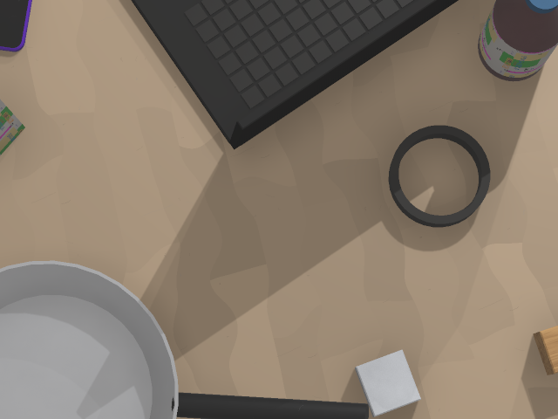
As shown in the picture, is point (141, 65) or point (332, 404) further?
point (141, 65)

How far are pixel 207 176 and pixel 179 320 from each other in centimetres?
13.6

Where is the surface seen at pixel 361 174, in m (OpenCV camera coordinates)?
(0.077, -0.033, 1.386)

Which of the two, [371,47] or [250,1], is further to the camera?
[250,1]

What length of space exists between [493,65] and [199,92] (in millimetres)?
273

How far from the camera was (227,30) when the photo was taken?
139.4 centimetres

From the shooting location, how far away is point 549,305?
1.37 m

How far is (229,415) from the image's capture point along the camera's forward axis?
1304mm

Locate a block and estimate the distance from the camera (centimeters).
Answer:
(387,383), 133.1 centimeters

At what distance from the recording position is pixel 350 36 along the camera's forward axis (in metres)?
1.39

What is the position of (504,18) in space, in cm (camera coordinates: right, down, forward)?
(19.2, -16.2, 126.9)

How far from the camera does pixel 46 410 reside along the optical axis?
135.3 cm

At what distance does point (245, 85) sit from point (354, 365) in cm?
27.7

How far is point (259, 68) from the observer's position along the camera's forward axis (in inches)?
54.64

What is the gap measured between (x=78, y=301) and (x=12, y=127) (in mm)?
170

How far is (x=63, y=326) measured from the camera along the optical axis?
1364mm

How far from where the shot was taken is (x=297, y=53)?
1.39m
